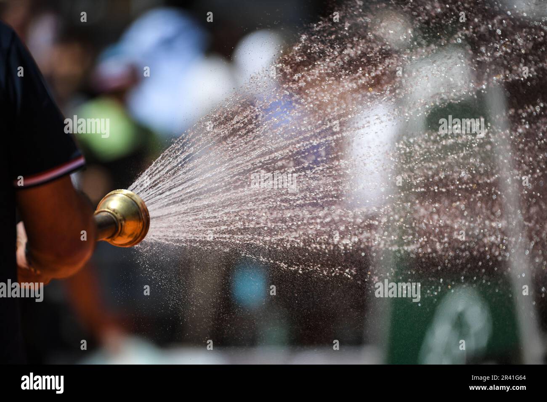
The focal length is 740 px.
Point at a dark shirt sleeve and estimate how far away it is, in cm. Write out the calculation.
Pixel: (35, 123)
Endpoints: (12, 30), (49, 180)
Size in the image = √((49 − 12)² + (180 − 30)²) = 154 px
Physical size ≈ 20.9 cm
Depth = focal length × physical size ÷ size in the image = 740 × 20.9 ÷ 154 = 100.4 cm
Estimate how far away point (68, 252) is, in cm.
104.2
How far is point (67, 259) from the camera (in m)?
1.048
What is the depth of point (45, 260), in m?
1.044
